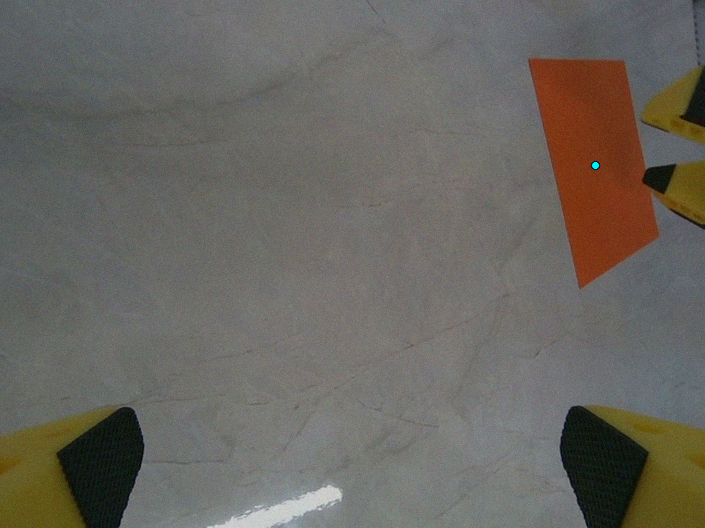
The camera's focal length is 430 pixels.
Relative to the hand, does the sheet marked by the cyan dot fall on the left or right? right
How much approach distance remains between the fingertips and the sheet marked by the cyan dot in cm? 32.3
